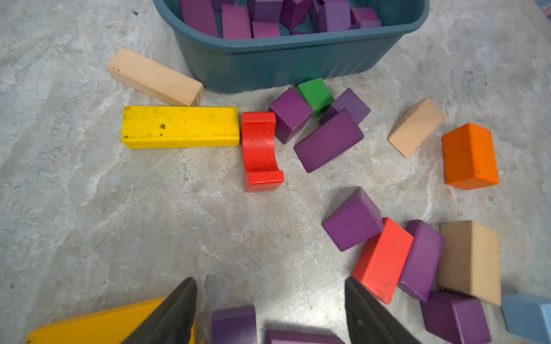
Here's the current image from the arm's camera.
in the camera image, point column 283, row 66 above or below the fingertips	above
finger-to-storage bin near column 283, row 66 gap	6.1 inches
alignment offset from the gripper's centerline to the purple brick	1.0 inches to the left, 2.2 inches down
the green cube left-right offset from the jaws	1.7 inches to the right
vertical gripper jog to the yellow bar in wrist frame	1.9 inches up
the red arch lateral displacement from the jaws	0.4 inches to the left
